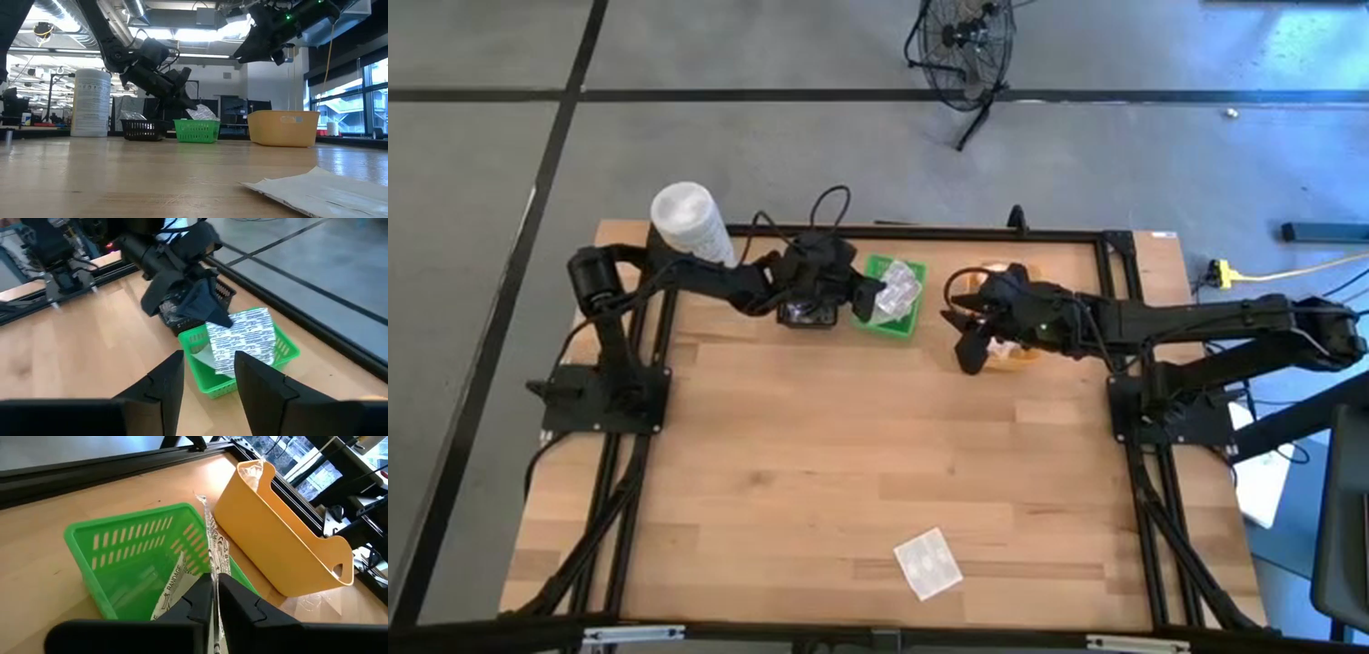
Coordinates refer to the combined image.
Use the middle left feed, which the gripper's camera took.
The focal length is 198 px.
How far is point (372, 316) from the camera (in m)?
1.462
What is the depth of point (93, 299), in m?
0.528
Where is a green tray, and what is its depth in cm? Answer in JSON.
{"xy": [285, 354], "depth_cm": 30.5}
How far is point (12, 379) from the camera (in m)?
0.373
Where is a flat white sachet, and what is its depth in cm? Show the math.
Pixel: (243, 339)
Endpoints: (211, 350), (275, 332)
Span in the image = √((275 − 211)² + (350 − 332)²) = 66 px
Real span ≈ 9.1 cm
Distance from the camera = focal length × real span ÷ span in the image = 198 × 9.1 ÷ 66 = 27.3 cm
